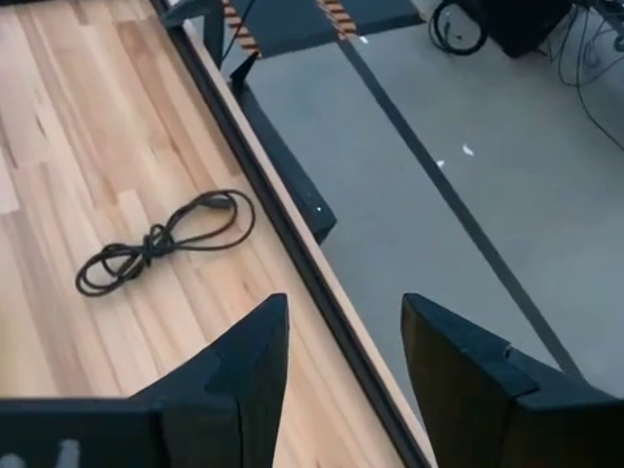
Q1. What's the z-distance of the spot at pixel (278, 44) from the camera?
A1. Around 1871mm.

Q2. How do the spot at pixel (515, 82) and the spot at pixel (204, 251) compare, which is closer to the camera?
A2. The spot at pixel (204, 251) is closer to the camera.

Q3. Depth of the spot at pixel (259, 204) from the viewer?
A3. I'd estimate 546mm.

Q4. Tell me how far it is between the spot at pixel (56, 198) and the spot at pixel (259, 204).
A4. That's roughly 234mm.

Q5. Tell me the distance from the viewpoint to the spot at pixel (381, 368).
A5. 484mm, roughly.

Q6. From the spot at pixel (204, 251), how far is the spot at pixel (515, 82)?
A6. 2186mm or so.

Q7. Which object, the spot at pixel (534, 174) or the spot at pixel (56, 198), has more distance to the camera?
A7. The spot at pixel (534, 174) is the farther one.

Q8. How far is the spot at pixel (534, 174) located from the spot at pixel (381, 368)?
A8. The distance is about 1768mm.

